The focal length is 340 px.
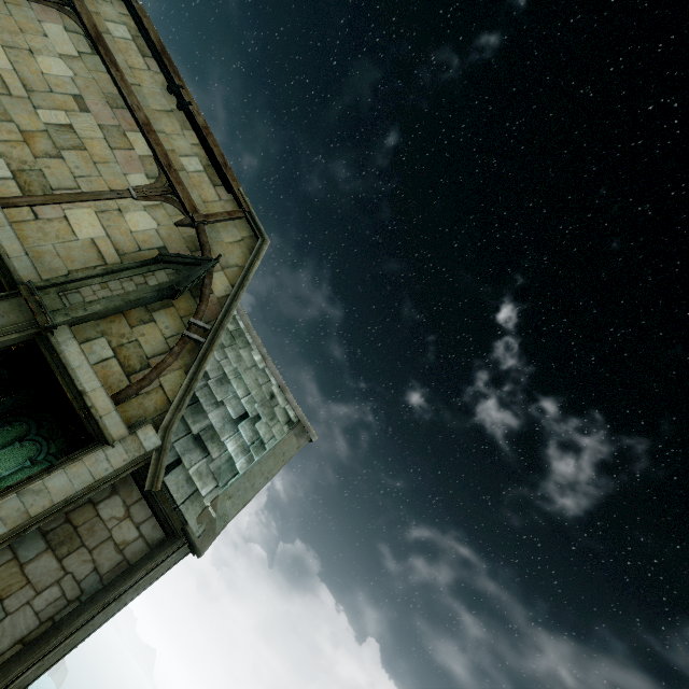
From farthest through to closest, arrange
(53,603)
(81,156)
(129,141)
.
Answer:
1. (129,141)
2. (81,156)
3. (53,603)

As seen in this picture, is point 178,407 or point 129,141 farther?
point 129,141

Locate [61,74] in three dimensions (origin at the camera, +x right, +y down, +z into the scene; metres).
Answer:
(-7.33, -6.99, 8.93)

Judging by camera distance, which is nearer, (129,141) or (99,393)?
(99,393)

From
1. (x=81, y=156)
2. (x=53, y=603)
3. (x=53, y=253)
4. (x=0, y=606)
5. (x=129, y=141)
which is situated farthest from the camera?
(x=129, y=141)

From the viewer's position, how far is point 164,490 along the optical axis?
298 inches

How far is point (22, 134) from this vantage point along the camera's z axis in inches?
314

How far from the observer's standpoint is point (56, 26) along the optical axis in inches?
364

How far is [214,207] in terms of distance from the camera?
416 inches

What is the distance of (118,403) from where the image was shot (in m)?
7.42

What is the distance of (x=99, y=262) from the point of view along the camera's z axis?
321 inches

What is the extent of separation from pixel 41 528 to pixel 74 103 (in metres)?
10.1

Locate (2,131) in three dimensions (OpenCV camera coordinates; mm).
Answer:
(-7689, -4783, 7750)

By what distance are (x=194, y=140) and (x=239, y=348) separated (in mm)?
6685

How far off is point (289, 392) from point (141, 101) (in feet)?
32.7

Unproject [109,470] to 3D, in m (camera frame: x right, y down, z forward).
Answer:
(-4.68, 2.51, 6.85)

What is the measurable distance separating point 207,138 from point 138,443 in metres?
9.33

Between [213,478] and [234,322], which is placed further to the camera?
[234,322]

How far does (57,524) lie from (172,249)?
21.9ft

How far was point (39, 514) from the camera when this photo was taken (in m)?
6.12

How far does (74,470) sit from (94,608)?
8.48 ft

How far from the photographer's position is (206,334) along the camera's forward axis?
30.2ft

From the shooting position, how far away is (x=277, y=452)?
35.7 ft
